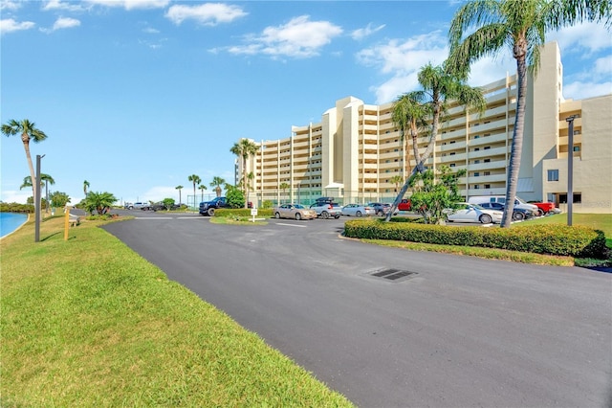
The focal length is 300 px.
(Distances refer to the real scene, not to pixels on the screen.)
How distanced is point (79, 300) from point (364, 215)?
28.4 m

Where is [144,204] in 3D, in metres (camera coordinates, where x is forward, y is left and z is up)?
(62.78, 33.63, -0.10)

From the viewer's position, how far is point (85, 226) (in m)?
19.9

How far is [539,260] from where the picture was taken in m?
8.47

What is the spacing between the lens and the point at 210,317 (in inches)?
172

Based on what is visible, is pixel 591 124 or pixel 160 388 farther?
pixel 591 124

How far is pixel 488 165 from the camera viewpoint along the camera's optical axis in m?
48.9

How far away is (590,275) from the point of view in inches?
282

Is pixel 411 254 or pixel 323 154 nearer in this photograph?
pixel 411 254

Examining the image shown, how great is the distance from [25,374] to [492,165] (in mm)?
56431

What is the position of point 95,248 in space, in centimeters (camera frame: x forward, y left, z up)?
(1023, 717, -151)

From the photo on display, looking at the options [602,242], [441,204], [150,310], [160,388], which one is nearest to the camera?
[160,388]

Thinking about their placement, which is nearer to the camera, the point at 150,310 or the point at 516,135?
the point at 150,310

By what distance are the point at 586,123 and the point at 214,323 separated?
46683mm

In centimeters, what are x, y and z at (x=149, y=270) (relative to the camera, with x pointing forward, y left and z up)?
(713, 371, -158)

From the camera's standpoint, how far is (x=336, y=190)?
205 feet

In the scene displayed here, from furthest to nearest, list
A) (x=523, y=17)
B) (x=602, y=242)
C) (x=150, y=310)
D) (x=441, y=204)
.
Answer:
(x=441, y=204), (x=523, y=17), (x=602, y=242), (x=150, y=310)

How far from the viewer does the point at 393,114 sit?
1723 centimetres

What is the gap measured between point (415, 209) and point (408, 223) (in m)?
1.55

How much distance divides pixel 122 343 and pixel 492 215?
23.4 meters

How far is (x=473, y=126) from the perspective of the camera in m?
52.2

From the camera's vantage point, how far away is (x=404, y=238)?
41.4ft

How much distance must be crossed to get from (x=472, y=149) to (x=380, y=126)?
68.6 ft
